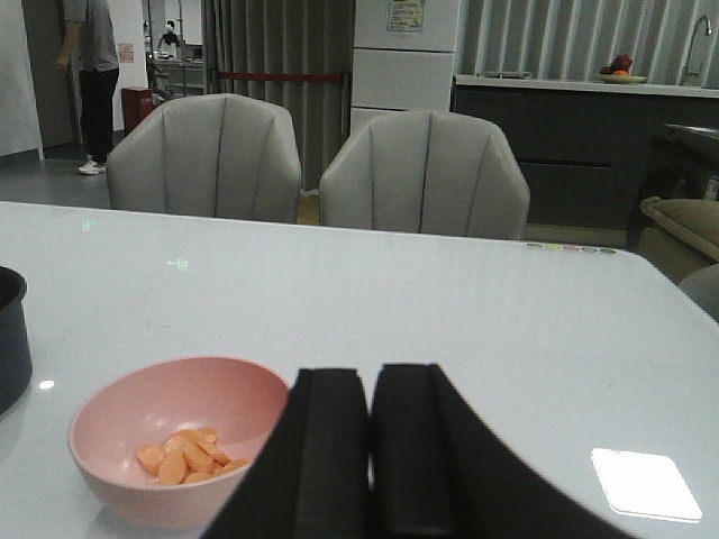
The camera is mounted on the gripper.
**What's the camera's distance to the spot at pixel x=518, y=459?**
8.2 cm or so.

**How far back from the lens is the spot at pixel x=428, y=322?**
Looks like 61.5 cm.

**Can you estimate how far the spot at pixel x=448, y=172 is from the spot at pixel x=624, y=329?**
76.2 cm

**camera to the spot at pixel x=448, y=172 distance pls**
132.5 cm or so.

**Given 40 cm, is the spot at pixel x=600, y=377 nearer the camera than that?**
no

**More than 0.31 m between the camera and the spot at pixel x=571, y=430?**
yes

